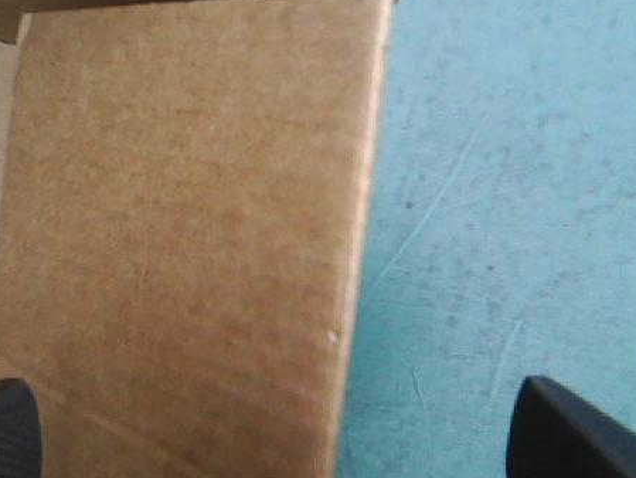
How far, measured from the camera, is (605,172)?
222 mm

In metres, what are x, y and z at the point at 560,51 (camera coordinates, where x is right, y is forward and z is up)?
(0.073, 0.222, 0.057)

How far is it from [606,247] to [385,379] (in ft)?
0.256

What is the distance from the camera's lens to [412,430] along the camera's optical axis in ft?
0.718

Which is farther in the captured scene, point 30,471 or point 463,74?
point 463,74

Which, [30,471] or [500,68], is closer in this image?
[30,471]

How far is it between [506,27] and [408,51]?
0.100ft

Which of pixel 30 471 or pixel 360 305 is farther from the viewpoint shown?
pixel 360 305

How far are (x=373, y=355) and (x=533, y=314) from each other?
0.050 m

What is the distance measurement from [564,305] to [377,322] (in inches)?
2.24

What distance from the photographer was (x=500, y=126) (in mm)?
220

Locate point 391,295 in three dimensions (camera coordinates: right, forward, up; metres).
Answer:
(0.023, 0.218, -0.018)

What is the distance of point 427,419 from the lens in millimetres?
219

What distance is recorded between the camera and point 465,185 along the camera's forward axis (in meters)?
0.219

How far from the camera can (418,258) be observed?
21.9 cm

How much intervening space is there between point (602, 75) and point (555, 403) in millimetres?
144

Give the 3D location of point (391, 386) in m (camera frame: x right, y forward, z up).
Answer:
(0.023, 0.218, -0.045)

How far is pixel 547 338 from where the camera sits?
221 mm

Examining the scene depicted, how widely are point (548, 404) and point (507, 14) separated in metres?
0.147

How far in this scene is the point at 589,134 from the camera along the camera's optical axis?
0.222 metres

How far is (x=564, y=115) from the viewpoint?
0.221 metres
